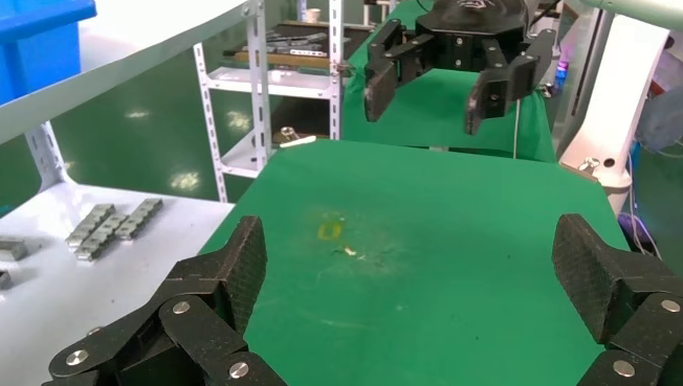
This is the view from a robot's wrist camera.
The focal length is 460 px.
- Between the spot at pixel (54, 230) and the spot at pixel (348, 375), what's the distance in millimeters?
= 676
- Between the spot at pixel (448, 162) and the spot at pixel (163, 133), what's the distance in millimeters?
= 2347
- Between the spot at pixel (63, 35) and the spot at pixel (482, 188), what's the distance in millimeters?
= 620
